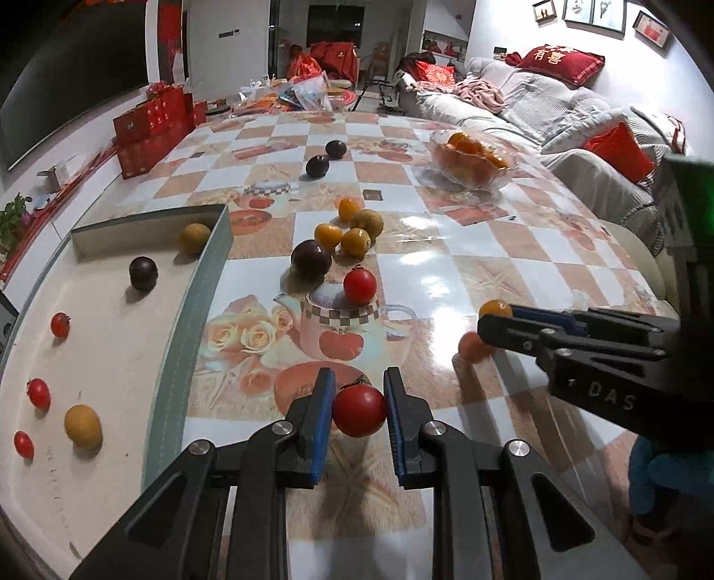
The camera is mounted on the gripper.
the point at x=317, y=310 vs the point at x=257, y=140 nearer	point at x=317, y=310
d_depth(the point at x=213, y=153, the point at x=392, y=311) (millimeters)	157
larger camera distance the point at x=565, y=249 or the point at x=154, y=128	point at x=154, y=128
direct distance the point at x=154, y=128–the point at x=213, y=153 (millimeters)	2010
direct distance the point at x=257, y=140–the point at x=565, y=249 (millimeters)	478
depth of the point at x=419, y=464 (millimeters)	69
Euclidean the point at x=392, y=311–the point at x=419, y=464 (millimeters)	122
